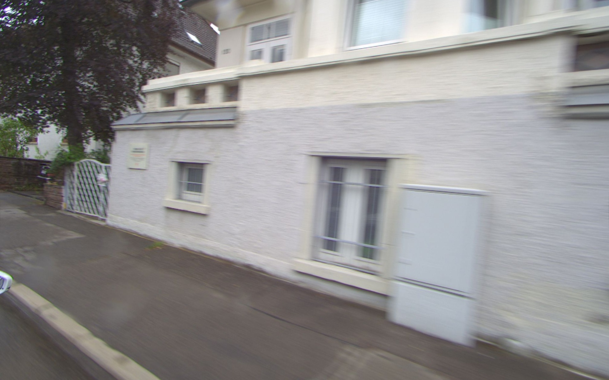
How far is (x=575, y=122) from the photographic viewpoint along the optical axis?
2805 mm

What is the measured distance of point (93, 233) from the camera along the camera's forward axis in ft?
20.3

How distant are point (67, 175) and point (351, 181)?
7.85m

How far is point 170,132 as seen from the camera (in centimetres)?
585

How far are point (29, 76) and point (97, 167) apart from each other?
3120 millimetres

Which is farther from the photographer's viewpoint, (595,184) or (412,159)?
(412,159)

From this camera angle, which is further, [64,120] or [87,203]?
[87,203]

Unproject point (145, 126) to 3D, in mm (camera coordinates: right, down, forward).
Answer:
(-3172, -1384, 6203)

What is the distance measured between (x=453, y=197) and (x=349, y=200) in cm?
143

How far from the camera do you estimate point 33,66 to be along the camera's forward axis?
7456 millimetres

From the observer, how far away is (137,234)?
629 cm

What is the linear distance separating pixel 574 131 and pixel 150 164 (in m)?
6.43

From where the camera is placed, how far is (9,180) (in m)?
11.7

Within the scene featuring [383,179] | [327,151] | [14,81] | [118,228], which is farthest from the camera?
[14,81]

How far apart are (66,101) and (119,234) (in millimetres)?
3830

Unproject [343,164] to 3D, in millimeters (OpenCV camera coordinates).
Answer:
(512, -445, 4219)

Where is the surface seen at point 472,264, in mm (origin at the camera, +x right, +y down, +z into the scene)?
(1556, 594, 2917)

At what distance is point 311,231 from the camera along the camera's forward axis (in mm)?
4256

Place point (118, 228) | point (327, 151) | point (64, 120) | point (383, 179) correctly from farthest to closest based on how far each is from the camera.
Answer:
point (64, 120) > point (118, 228) > point (327, 151) > point (383, 179)

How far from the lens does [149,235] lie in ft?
20.1

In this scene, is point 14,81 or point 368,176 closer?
point 368,176

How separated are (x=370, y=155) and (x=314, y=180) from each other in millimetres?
846

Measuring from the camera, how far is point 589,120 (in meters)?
2.77
